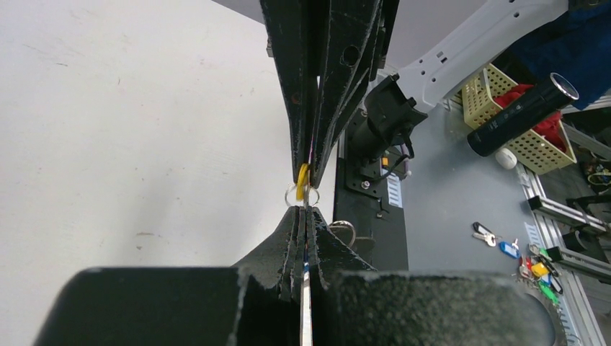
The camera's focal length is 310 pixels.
**Does the surface at (223, 101) sit beyond the 8 inches mark from the camera?**
yes

**Could you estimate how far the surface at (24, 267) is from the camera? Round it. Use a full sentence.**
The camera is separated from the surface at (24, 267) by 12 inches.

**Depth estimate for the black flashlight at (523, 114), please. Round it. Use a full sentence.**
The black flashlight at (523, 114) lies at roughly 25 inches from the camera.

**In the actual world, the black flashlight at (523, 114) is how far from the surface at (321, 225)? Round it. Use a full sentence.**
The distance of the black flashlight at (523, 114) from the surface at (321, 225) is about 28 inches.

**The surface at (530, 238): more than 40 inches from the lens or not?**
no

**What's the distance to the surface at (321, 225) from the camera position? Round it. Use a full sentence.**
Measured from the camera, the surface at (321, 225) is 5 inches away.

**Tell me the distance from the camera to the surface at (148, 199). Round it. Use a full sentence.**
From the lens, the surface at (148, 199) is about 15 inches away.

**Distance of the surface at (436, 79) from the lens? Round it. Use a full sentence.**
The photo places the surface at (436, 79) at a depth of 17 inches.

